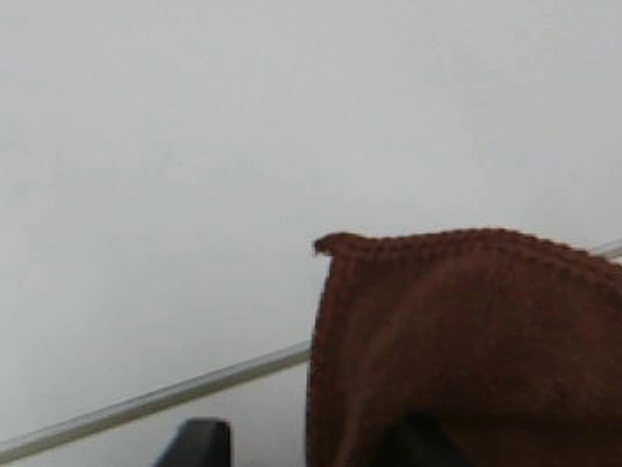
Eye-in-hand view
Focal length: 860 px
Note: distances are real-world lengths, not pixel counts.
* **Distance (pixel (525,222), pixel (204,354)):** 8.3 cm
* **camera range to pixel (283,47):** 23.7 cm
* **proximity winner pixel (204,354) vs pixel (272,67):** Pixel (204,354)
